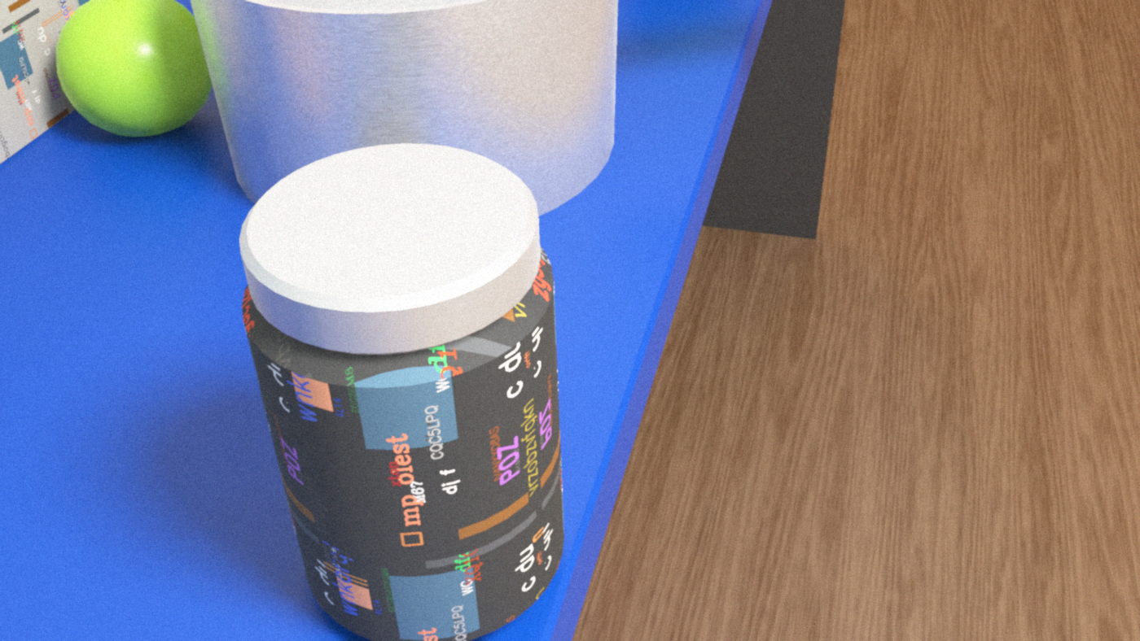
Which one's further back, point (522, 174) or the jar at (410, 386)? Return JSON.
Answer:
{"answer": "point (522, 174)"}
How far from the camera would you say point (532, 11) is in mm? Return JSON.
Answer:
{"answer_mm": 420}
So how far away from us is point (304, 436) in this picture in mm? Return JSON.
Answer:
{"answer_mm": 270}
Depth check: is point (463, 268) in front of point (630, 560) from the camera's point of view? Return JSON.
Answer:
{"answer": true}
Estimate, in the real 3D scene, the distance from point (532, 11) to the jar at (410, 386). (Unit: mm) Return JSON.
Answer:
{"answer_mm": 208}
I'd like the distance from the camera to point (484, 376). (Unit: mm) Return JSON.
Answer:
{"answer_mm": 260}
